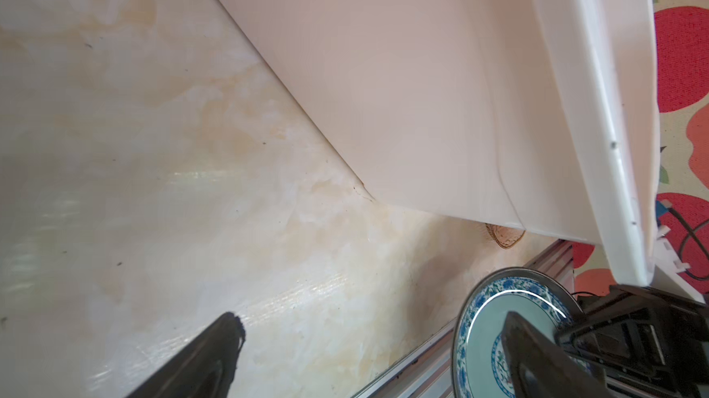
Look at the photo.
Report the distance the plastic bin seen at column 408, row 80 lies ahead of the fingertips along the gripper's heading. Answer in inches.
~2.5 inches
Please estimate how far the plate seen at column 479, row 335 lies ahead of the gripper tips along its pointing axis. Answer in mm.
~93 millimetres
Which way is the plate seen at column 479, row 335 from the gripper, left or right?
right
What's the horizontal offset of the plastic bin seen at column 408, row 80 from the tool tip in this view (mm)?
right: 18 millimetres
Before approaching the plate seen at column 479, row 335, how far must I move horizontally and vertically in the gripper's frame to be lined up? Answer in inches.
right: 4.0 inches, then down: 5.8 inches
